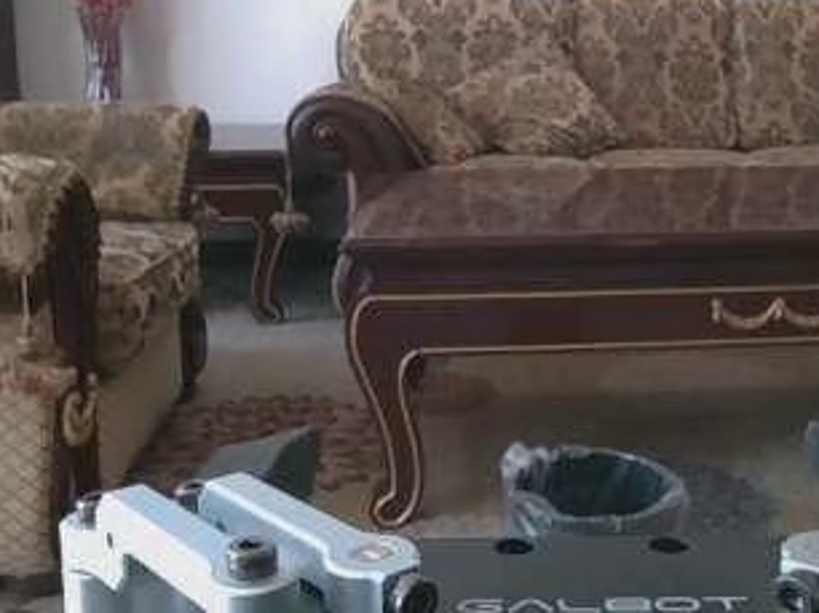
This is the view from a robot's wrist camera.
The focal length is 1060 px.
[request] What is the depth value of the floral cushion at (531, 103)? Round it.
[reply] 128 inches
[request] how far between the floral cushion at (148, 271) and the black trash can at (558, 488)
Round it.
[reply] 33 inches
